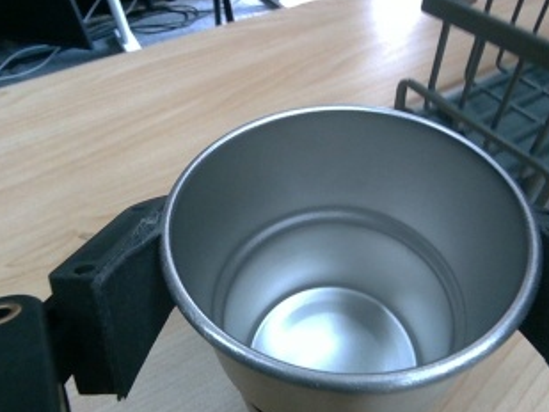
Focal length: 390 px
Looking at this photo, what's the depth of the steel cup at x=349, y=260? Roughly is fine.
Approx. 13 centimetres.

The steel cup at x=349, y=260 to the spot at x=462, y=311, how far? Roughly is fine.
Approx. 4 centimetres.

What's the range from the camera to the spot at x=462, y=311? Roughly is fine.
Approx. 10 centimetres.

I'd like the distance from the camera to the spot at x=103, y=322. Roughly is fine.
Approx. 7 centimetres.

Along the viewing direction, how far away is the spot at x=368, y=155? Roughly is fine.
Approx. 11 centimetres.

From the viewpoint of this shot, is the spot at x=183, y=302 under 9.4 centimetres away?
Yes.

